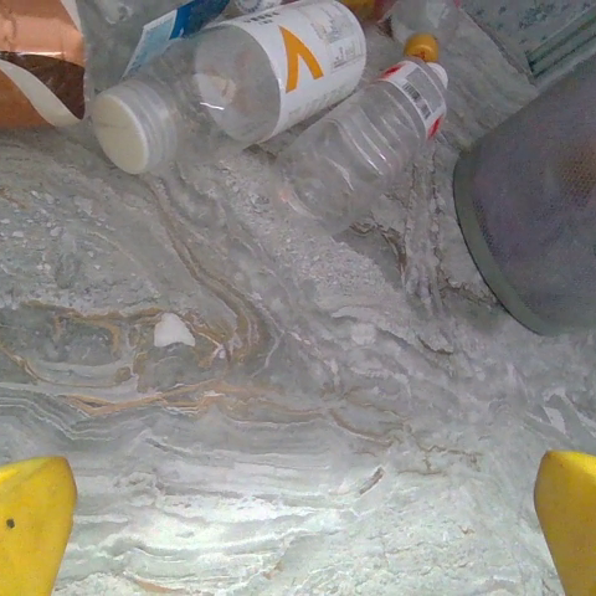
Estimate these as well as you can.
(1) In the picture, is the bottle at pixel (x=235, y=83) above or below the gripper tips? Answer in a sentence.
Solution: In the picture, the bottle at pixel (x=235, y=83) is above the gripper tips.
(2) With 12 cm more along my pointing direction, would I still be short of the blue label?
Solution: Yes.
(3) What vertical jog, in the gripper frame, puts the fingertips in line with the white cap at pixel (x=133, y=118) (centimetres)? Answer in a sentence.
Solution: Moving 5.1 cm up aligns it.
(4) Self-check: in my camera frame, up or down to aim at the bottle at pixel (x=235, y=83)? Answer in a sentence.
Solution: Go up to aim at the bottle at pixel (x=235, y=83).
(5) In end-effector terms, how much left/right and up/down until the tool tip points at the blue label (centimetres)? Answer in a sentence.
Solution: Shift 6.3 cm to the left and 9.6 cm up.
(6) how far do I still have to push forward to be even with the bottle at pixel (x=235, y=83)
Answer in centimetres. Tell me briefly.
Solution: Approx. 20.7 cm.
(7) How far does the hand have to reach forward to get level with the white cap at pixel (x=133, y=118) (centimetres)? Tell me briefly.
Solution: 15.9 cm from the fingertips.
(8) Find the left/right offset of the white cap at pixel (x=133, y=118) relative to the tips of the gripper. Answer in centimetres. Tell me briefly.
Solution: About 7.5 cm to the left.
